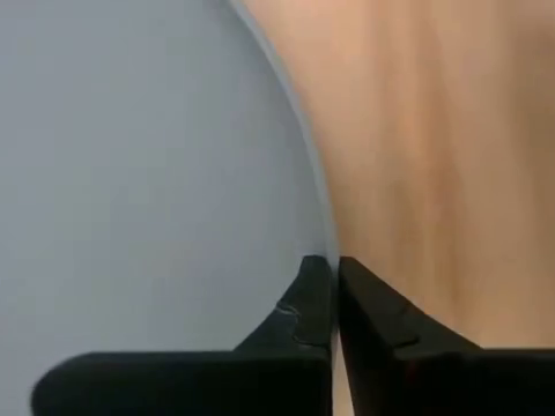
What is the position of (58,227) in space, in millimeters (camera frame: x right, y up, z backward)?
(-81, -7, -143)

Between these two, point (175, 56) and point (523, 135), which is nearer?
point (523, 135)

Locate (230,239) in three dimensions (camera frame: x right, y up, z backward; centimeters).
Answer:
(-1.6, -1.1, -13.1)

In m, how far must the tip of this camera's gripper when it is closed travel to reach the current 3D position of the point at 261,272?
0.028

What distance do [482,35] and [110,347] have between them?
0.164 m

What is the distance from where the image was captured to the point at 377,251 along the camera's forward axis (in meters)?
0.118

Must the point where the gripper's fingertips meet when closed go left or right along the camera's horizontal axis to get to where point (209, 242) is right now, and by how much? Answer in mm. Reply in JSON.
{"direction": "left", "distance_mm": 40}

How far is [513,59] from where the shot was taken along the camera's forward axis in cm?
11.2

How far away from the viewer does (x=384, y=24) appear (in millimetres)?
116

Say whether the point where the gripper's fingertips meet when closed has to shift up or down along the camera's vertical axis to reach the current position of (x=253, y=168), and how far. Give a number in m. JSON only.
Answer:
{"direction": "up", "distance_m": 0.034}

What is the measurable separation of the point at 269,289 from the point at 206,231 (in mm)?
30

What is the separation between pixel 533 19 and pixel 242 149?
10.2 cm

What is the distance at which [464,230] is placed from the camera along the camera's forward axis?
0.366 ft

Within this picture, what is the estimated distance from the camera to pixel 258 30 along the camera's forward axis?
0.129 metres

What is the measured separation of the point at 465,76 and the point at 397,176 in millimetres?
37

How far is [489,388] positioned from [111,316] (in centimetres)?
13.3

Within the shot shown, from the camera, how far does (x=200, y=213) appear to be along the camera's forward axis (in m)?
0.134

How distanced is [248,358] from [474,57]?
118 millimetres

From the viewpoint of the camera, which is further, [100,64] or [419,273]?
[100,64]

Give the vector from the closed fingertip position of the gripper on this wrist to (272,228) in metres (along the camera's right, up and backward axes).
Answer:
(-0.018, 0.013, -0.018)

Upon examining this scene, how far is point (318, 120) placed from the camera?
0.397 feet

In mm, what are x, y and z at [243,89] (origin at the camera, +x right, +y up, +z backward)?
(-12, 41, -131)

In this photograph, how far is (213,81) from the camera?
0.434 feet

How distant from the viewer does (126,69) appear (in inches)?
5.33
